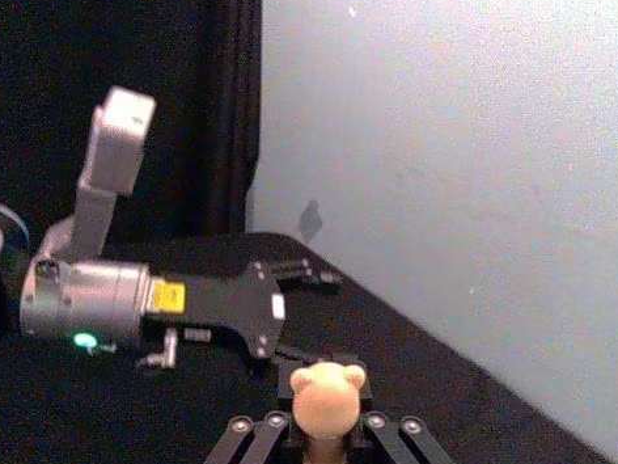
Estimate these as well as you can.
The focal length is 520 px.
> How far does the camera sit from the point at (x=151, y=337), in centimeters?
Somewhere near 35.4 cm.
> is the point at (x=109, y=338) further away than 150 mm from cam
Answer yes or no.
yes
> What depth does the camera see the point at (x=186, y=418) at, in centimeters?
About 44.7 cm.
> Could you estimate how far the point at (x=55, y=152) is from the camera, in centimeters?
The depth is 85.6 cm.
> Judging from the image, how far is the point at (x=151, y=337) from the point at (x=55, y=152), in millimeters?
Looks like 630 mm.
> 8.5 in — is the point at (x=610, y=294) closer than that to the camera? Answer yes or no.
no
